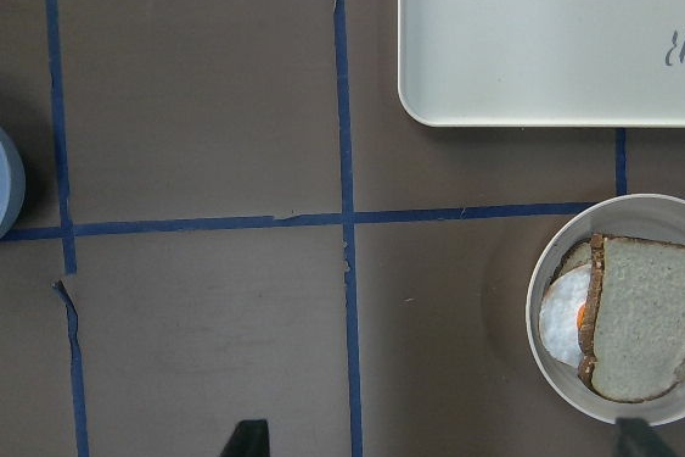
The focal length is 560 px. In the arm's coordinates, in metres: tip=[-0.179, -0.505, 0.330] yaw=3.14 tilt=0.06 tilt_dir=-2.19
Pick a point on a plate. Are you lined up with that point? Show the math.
Plate: at (661, 217)
Going straight down, the gripper lands at: (394, 273)
Gap right in the picture ≈ 0.230 m
Gap up in the picture ≈ 0.047 m
Picture right, in the arm's axes = (cos(yaw), sin(yaw)) = (cos(3.14), sin(3.14)) = (-1.000, 0.002)
Picture up, in the arm's axes = (-sin(yaw), cos(yaw)) = (-0.002, -1.000)
Move = gap right * picture right + gap up * picture up = 0.230 * (-1.000, 0.002) + 0.047 * (-0.002, -1.000) = (-0.230, -0.047) m
New position = tip + move = (-0.179, -0.505) + (-0.230, -0.047) = (-0.409, -0.552) m
Distance to move = sqrt((-0.230)^2 + (-0.047)^2) = 0.235 m
Lined up (within 0.02 m)? 0.235 >= 0.02, so no
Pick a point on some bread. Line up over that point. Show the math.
Bread: at (652, 289)
Going straight down, the gripper lands at: (394, 273)
Gap right in the picture ≈ 0.214 m
Gap up in the picture ≈ -0.012 m
Picture right, in the arm's axes = (cos(yaw), sin(yaw)) = (cos(3.14), sin(3.14)) = (-1.000, 0.002)
Picture up, in the arm's axes = (-sin(yaw), cos(yaw)) = (-0.002, -1.000)
Move = gap right * picture right + gap up * picture up = 0.214 * (-1.000, 0.002) + (-0.012) * (-0.002, -1.000) = (-0.214, 0.012) m
New position = tip + move = (-0.179, -0.505) + (-0.214, 0.012) = (-0.393, -0.493) m
Distance to move = sqrt((-0.214)^2 + 0.012^2) = 0.214 m
Lined up before the move (within 0.02 m)? 0.214 >= 0.02, so no
